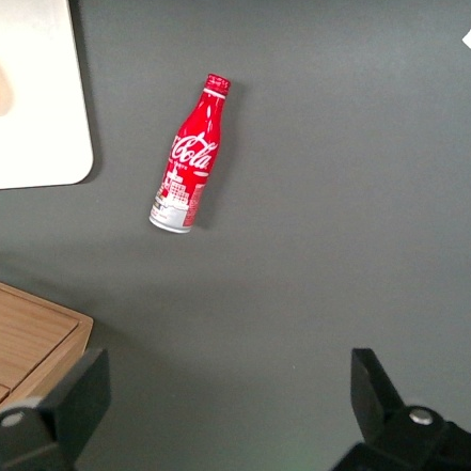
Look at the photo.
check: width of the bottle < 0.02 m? No.
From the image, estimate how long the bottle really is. 0.186 m.
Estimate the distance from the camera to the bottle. 0.462 m.
